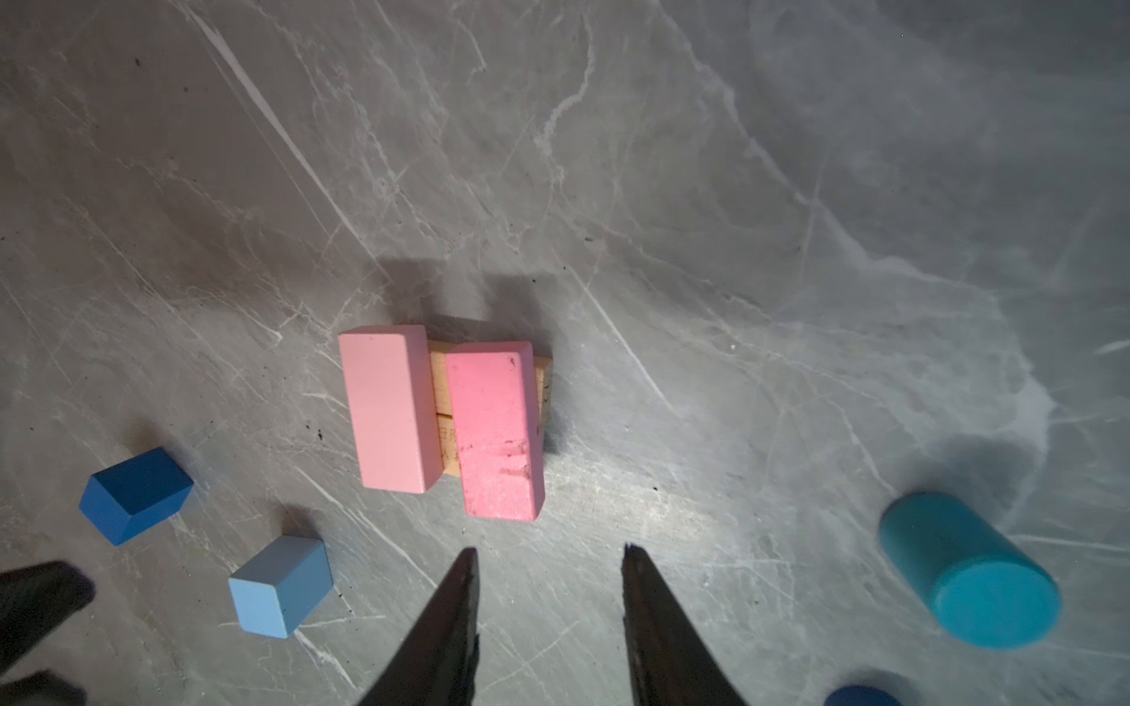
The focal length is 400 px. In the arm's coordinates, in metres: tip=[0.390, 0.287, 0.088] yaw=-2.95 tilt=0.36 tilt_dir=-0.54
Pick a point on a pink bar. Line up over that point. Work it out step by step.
Pink bar: pixel (386, 361)
Spot straight below the gripper: (596, 433)
Gap right in the picture ≈ -0.073 m
Gap up in the picture ≈ 0.033 m
Picture right, in the arm's axes = (cos(yaw), sin(yaw)) = (cos(-2.95), sin(-2.95)) = (-0.982, -0.190)
Picture up, in the arm's axes = (-sin(yaw), cos(yaw)) = (0.190, -0.982)
Move = gap right × picture right + gap up × picture up = -0.073 × (-0.982, -0.190) + 0.033 × (0.190, -0.982) = (0.078, -0.019) m
Target = tip + move = (0.390, 0.287) + (0.078, -0.019) = (0.468, 0.268) m
Length of the move = √(0.078² + (-0.019)²) = 0.080 m
Already lined up (within 0.02 m)? 0.080 ≥ 0.02, so no
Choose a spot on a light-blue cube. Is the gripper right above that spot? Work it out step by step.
Light-blue cube: pixel (284, 582)
Spot straight below the gripper: (596, 433)
Gap right in the picture ≈ -0.148 m
Gap up in the picture ≈ -0.078 m
Picture right, in the arm's axes = (cos(yaw), sin(yaw)) = (cos(-2.95), sin(-2.95)) = (-0.982, -0.190)
Picture up, in the arm's axes = (-sin(yaw), cos(yaw)) = (0.190, -0.982)
Move = gap right × picture right + gap up × picture up = -0.148 × (-0.982, -0.190) + (-0.078) × (0.190, -0.982) = (0.131, 0.105) m
Target = tip + move = (0.390, 0.287) + (0.131, 0.105) = (0.521, 0.392) m
Length of the move = √(0.131² + 0.105²) = 0.168 m
Lined up (within 0.02 m)? 0.168 ≥ 0.02, so no
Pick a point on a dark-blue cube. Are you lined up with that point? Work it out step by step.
Dark-blue cube: pixel (135, 493)
Spot straight below the gripper: (596, 433)
Gap right in the picture ≈ -0.243 m
Gap up in the picture ≈ -0.050 m
Picture right, in the arm's axes = (cos(yaw), sin(yaw)) = (cos(-2.95), sin(-2.95)) = (-0.982, -0.190)
Picture up, in the arm's axes = (-sin(yaw), cos(yaw)) = (0.190, -0.982)
Move = gap right × picture right + gap up × picture up = -0.243 × (-0.982, -0.190) + (-0.050) × (0.190, -0.982) = (0.229, 0.095) m
Target = tip + move = (0.390, 0.287) + (0.229, 0.095) = (0.619, 0.382) m
Length of the move = √(0.229² + 0.095²) = 0.248 m
Lined up (within 0.02 m)? 0.248 ≥ 0.02, so no
